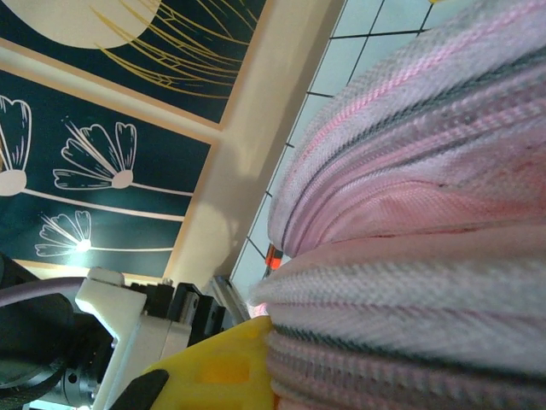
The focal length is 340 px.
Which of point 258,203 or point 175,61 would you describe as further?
point 258,203

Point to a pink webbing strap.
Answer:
(409, 214)

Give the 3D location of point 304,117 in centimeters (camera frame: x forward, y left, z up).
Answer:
(60.5, -5.8, 16.3)

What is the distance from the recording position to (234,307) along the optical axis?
25.98 inches

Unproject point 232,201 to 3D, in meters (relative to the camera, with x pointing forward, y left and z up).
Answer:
(0.721, 0.086, 0.016)

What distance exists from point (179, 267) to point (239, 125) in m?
0.33

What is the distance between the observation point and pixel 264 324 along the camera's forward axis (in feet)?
0.27

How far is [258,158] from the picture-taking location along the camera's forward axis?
70.9cm

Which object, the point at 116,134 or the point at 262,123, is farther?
the point at 262,123

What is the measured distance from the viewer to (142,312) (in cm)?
14.4

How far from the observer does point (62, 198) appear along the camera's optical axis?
0.58m

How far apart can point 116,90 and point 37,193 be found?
218 mm

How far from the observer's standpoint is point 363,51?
0.51m

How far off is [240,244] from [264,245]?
6.53 inches

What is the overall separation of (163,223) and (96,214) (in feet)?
0.40

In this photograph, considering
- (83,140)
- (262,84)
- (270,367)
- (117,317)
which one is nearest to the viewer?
(270,367)

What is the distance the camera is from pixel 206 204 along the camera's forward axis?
69.9 centimetres

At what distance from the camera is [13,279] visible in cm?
16.9
